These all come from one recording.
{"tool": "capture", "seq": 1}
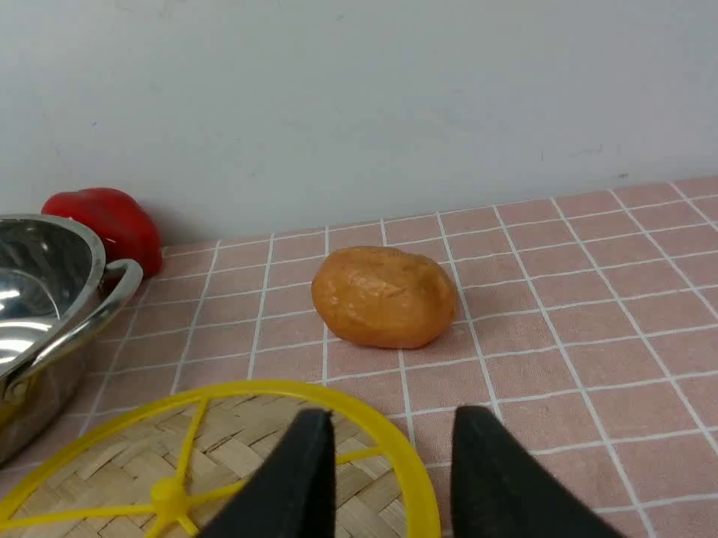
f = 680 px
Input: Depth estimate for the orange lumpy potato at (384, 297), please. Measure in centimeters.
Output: 40.1 centimetres.
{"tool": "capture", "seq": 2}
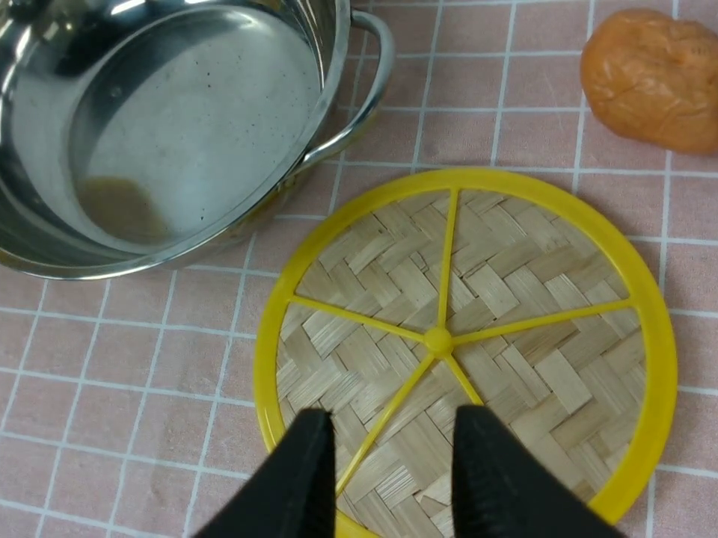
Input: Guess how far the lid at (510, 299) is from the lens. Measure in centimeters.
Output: 35.4 centimetres.
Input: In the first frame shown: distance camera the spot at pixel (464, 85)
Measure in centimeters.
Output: 54.2 centimetres.
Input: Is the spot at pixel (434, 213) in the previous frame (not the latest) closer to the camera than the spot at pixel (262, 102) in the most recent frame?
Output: No.
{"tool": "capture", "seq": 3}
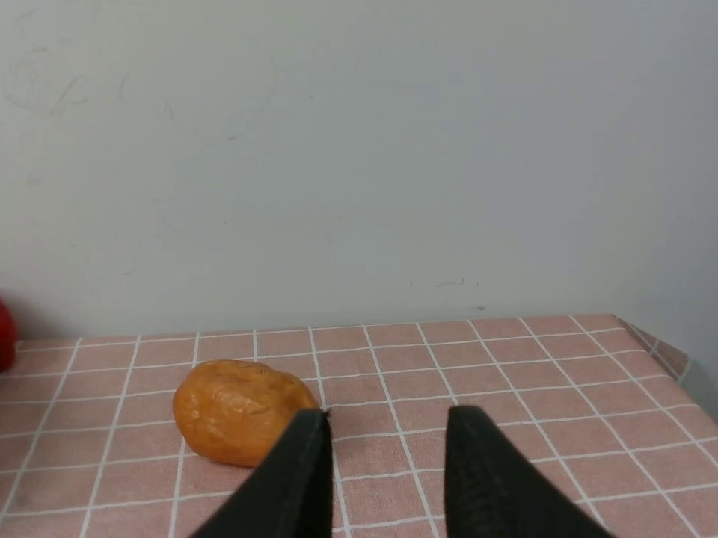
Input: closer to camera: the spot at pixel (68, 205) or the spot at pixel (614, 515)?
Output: The spot at pixel (614, 515).
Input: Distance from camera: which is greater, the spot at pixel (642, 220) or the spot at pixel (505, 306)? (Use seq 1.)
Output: The spot at pixel (642, 220).
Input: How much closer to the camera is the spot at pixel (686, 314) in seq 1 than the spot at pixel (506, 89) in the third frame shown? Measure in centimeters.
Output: 12.5 centimetres.
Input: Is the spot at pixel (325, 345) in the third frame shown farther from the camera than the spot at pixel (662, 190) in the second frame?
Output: Yes.
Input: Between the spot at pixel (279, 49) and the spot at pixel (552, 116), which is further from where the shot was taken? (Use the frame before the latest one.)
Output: The spot at pixel (279, 49).
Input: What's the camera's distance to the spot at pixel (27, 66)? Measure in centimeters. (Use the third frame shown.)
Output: 50.7 centimetres.
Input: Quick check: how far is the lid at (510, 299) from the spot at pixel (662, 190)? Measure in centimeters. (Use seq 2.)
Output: 11.2 centimetres.
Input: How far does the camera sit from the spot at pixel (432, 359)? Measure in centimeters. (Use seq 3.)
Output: 56.4 centimetres.
